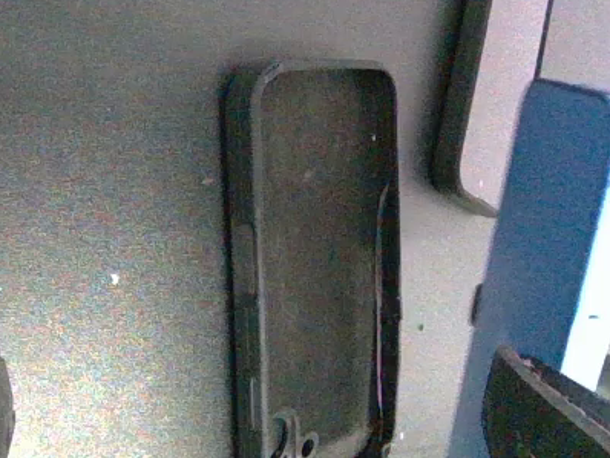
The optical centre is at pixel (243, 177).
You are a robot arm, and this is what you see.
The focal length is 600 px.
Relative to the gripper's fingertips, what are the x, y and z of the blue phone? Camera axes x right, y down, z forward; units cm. (6.3, -3.7, 1.6)
